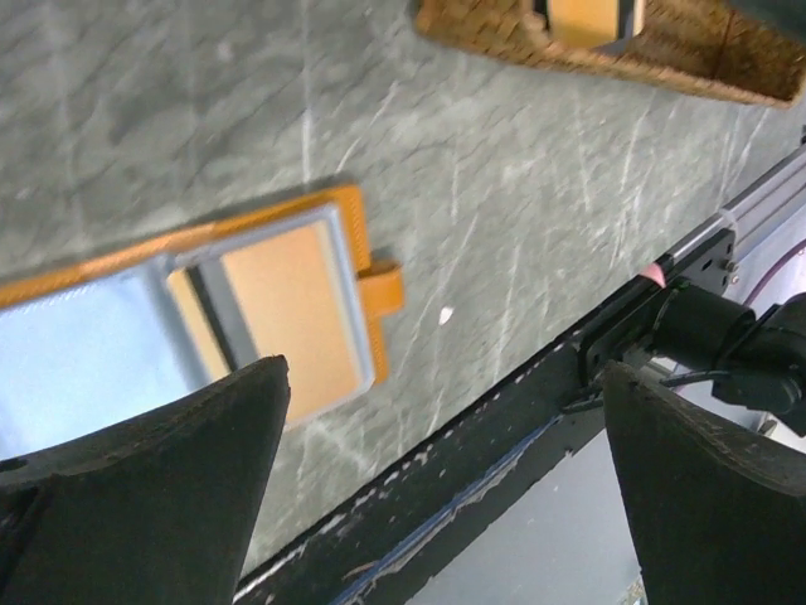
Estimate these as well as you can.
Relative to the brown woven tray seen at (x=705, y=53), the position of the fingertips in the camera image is lower.
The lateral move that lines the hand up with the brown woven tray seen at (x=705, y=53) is 16.0 cm right.
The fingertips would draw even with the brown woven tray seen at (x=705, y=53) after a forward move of 27.0 cm.
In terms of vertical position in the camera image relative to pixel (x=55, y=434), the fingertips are further up.
